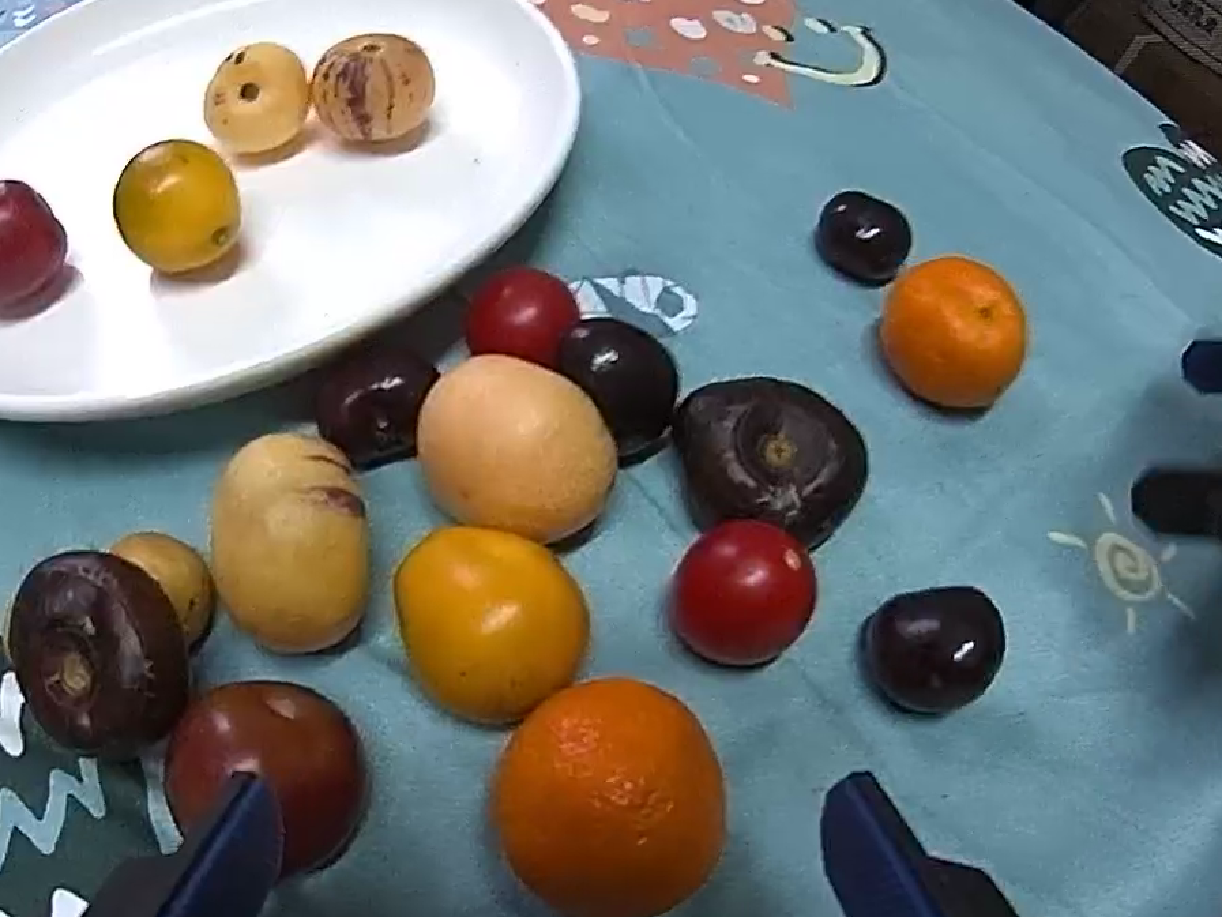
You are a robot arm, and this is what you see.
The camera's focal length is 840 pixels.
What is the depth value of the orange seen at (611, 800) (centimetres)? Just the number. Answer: 13.6
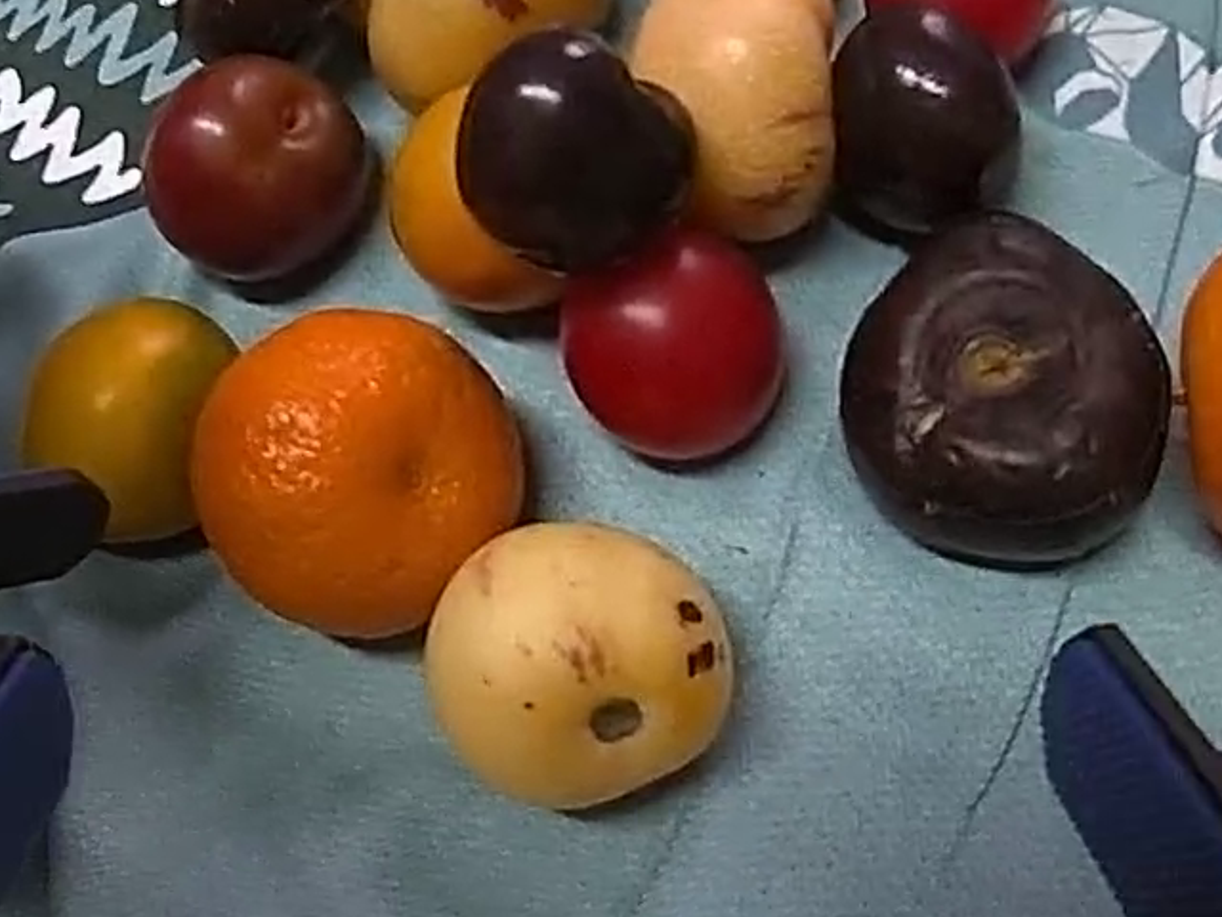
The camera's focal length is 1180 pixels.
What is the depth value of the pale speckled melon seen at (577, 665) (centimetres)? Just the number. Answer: 13.2
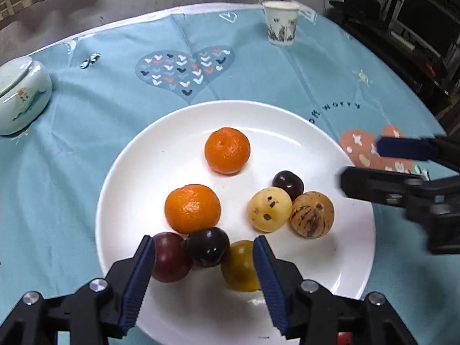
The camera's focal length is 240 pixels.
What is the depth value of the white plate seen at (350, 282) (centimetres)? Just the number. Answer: 16.3
